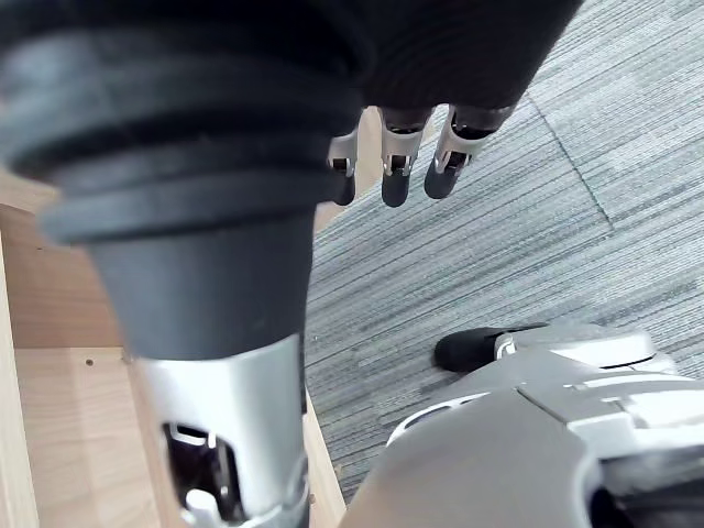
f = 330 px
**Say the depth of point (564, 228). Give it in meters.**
About 0.539 m.

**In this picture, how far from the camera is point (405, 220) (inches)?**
About 25.0 in.

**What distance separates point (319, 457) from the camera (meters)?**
About 0.598 m.

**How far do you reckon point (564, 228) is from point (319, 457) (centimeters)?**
About 57.7 cm.

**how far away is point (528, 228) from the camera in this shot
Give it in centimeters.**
About 55.7 cm.

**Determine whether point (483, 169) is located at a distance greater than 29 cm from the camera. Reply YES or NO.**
YES.

